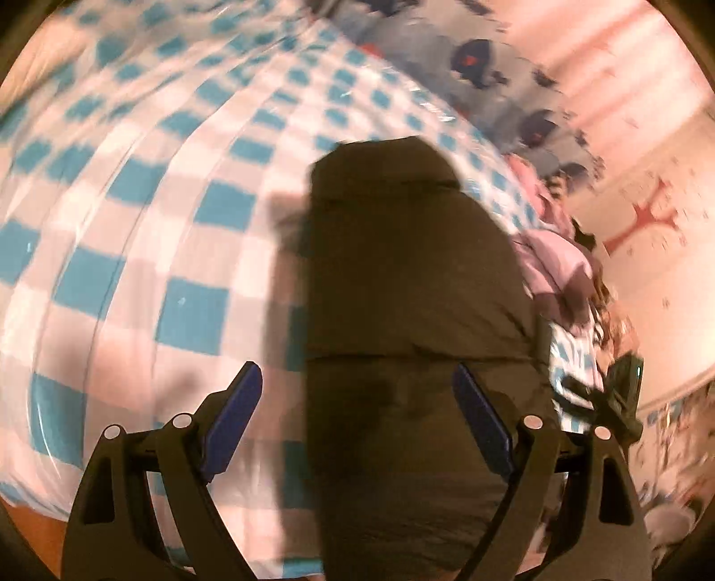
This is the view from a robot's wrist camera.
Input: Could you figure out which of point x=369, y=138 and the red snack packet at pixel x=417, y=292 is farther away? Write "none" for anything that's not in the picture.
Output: none
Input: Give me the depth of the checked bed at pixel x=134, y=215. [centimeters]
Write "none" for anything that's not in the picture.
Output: approximately 18.7 centimetres
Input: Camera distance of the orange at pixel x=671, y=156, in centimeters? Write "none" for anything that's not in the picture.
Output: none
